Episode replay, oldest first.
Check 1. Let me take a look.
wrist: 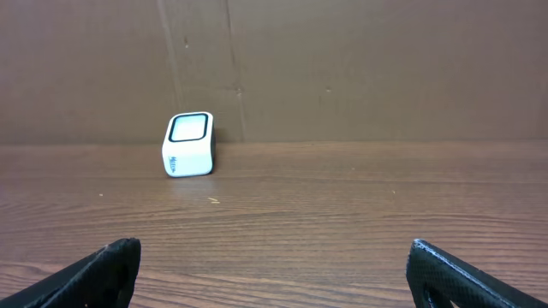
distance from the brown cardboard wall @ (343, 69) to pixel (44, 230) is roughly 58.7 centimetres
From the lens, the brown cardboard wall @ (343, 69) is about 56.7 centimetres away.
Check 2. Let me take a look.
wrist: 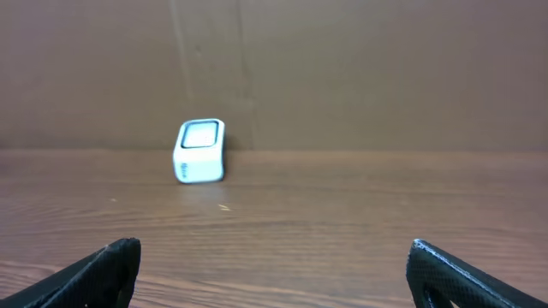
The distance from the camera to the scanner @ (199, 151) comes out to 52.2 centimetres.
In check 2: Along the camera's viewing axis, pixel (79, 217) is 45.7 centimetres out.
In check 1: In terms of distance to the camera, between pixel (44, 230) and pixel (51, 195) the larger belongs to pixel (51, 195).
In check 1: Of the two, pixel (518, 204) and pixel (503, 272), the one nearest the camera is pixel (503, 272).
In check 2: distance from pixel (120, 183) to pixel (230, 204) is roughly 25.5 centimetres
